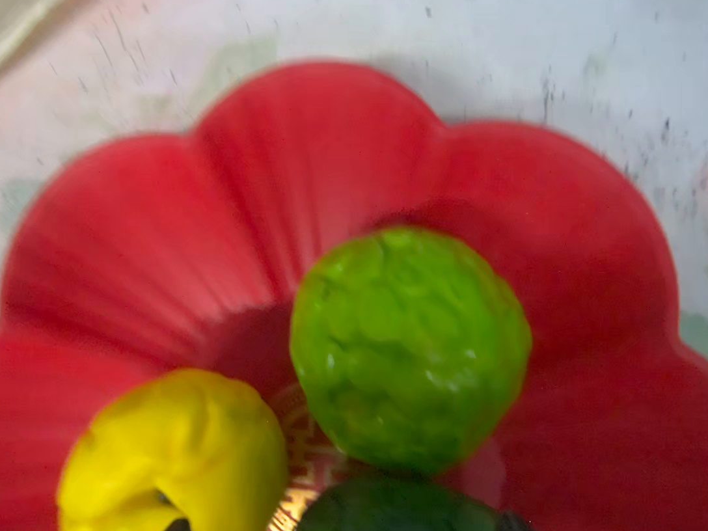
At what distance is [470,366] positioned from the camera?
0.357ft

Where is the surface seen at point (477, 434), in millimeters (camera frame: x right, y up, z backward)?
(33, -43, -118)

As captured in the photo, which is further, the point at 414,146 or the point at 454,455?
the point at 414,146

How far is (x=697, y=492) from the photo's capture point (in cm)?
12.2

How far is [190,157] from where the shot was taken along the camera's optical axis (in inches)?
6.11

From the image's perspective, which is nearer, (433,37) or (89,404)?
(89,404)

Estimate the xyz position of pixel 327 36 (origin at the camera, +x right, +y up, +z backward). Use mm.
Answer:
(-13, 101, -211)

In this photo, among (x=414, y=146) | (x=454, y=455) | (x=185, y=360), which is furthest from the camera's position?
(x=185, y=360)

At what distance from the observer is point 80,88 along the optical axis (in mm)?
218

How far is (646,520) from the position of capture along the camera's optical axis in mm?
130

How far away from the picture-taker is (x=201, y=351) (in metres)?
0.18

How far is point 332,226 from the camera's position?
0.18 metres

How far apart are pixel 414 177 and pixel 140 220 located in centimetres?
10.5

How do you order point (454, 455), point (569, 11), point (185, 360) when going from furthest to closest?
1. point (569, 11)
2. point (185, 360)
3. point (454, 455)

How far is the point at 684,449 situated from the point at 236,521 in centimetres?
12.5

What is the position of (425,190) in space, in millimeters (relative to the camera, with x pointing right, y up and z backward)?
(25, 24, -160)

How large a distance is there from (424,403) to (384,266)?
0.03 meters

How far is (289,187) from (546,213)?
92 mm

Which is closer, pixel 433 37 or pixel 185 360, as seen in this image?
pixel 185 360

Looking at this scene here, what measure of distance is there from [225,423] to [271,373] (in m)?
0.06

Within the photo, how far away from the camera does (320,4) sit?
0.21 metres

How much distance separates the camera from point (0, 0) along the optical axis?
0.18 m

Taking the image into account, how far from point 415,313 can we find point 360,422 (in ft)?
0.11
